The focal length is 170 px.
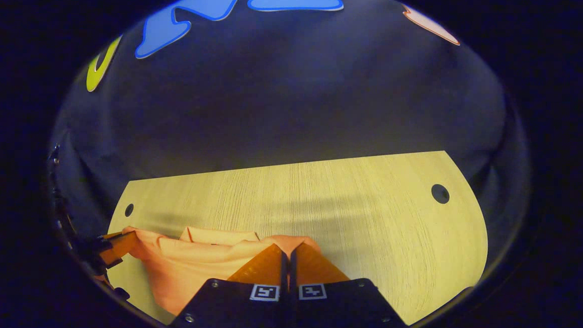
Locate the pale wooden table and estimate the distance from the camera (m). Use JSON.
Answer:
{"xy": [358, 210], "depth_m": 0.265}

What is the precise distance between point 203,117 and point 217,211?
21.7cm

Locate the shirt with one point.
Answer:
(187, 266)

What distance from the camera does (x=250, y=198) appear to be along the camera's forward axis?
0.316 meters

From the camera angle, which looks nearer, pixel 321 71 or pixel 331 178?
pixel 321 71

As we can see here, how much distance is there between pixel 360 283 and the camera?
2.25 inches

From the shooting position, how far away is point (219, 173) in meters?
0.390

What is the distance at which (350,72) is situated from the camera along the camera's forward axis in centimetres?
21.7

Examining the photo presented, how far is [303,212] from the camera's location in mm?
279

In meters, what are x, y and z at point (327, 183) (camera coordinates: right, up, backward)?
(0.074, -0.045, -0.326)

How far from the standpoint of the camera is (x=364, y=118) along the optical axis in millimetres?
287

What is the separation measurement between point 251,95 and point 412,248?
1.330 feet

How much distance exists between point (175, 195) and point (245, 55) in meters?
0.398

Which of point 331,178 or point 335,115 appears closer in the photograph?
point 335,115

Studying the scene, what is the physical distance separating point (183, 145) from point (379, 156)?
1.584 ft

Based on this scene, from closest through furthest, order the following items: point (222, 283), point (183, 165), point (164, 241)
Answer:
point (222, 283) → point (164, 241) → point (183, 165)

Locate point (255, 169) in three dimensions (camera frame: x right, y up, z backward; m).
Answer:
(-0.088, -0.014, -0.387)

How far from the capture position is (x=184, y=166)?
0.376 m

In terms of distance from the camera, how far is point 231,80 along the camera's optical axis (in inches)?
8.84
